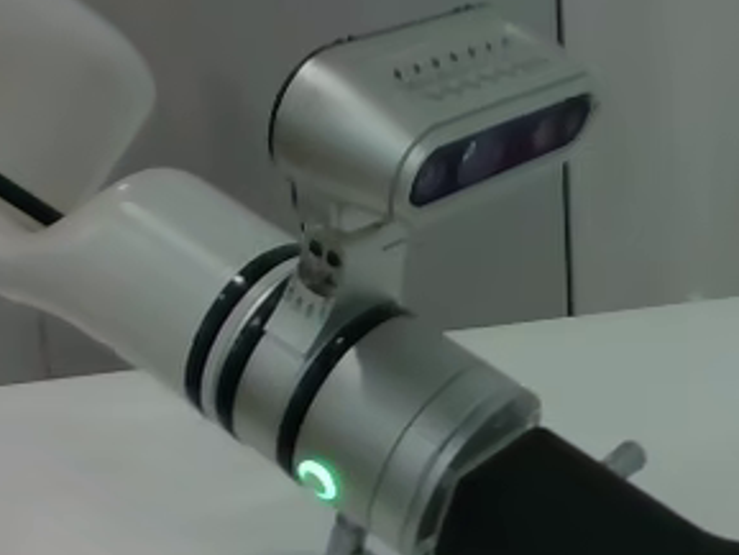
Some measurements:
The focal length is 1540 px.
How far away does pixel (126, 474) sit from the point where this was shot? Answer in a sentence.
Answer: Pixel (126, 474) appears at a camera distance of 77.8 cm.
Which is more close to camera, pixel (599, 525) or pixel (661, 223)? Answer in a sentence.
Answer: In this photo, of pixel (599, 525) and pixel (661, 223), the one closer to the camera is pixel (599, 525).
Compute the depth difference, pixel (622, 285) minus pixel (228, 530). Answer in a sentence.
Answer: Pixel (622, 285) is farther from the camera than pixel (228, 530) by 104.6 cm.
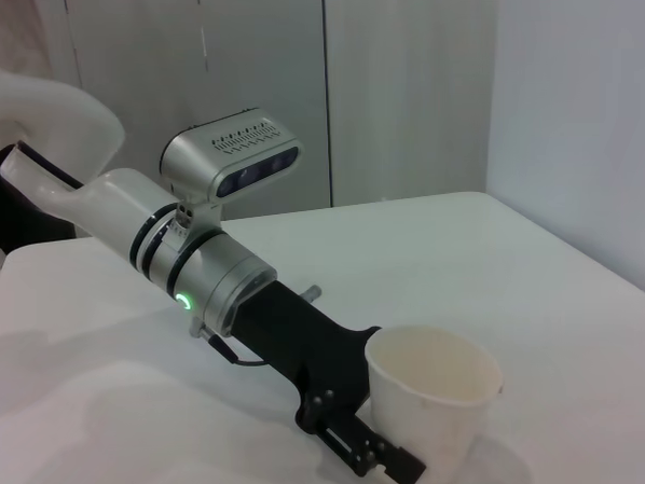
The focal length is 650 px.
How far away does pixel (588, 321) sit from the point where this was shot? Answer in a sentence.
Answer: Pixel (588, 321) appears at a camera distance of 64.0 cm.
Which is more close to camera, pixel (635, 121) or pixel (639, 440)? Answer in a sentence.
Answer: In this photo, of pixel (635, 121) and pixel (639, 440), the one closer to the camera is pixel (639, 440).
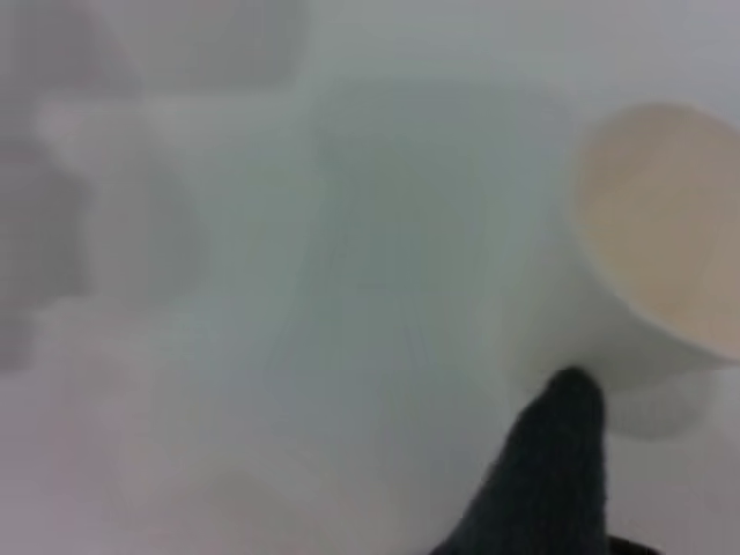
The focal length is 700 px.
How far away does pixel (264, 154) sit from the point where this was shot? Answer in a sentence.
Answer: Pixel (264, 154) appears at a camera distance of 25.2 cm.
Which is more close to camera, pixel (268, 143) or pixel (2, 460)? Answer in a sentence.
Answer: In this photo, of pixel (268, 143) and pixel (2, 460), the one closer to the camera is pixel (2, 460).
